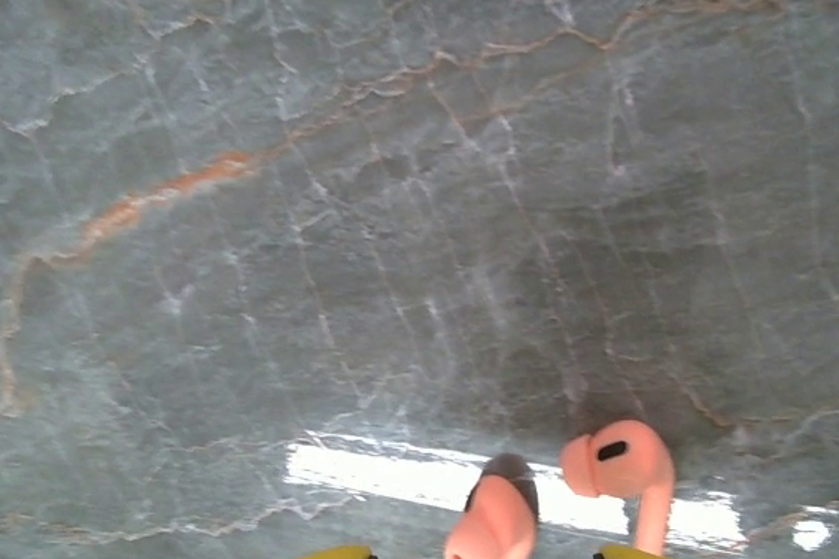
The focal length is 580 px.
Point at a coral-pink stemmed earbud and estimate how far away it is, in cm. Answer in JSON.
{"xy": [492, 540], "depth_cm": 12.3}
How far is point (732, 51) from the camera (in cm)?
10.6
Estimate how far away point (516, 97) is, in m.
0.116
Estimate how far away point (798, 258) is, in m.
0.111
